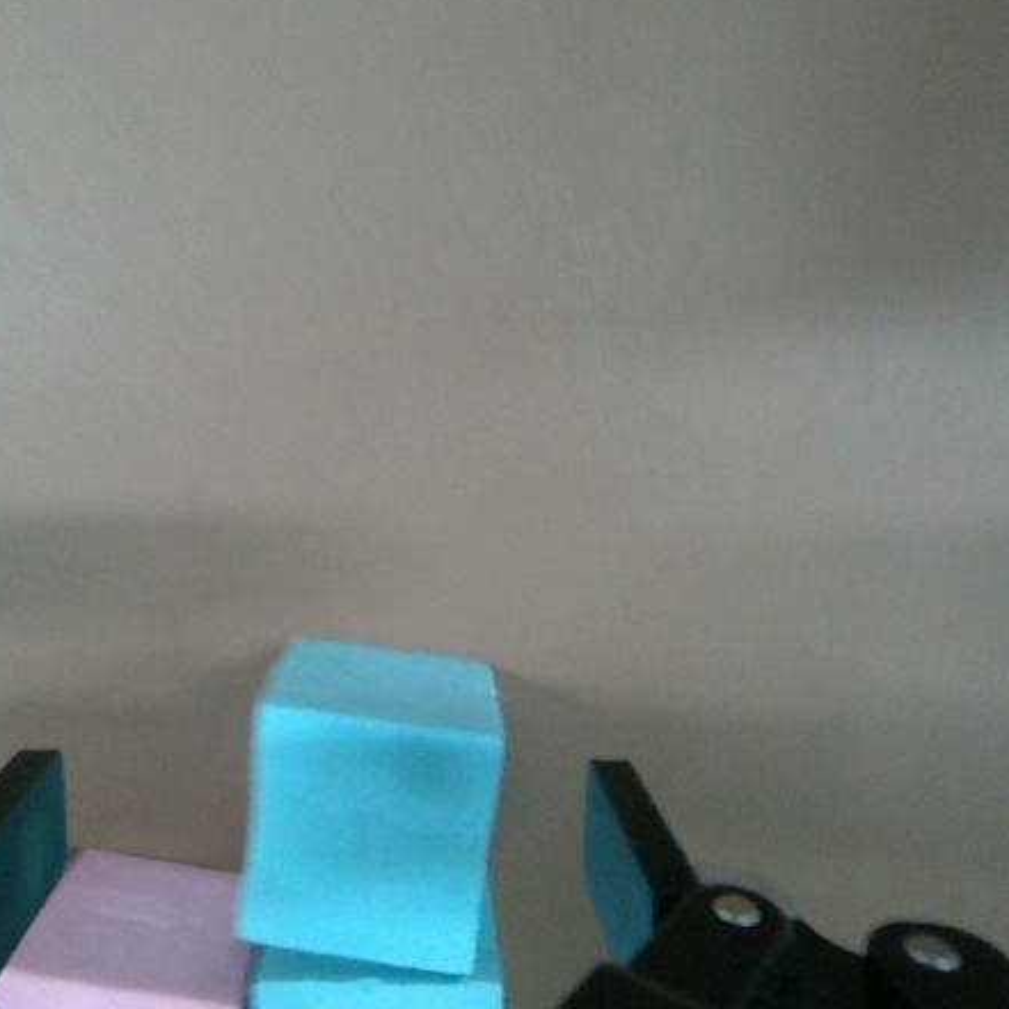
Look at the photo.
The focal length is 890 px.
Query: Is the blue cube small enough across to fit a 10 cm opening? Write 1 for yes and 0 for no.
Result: 1
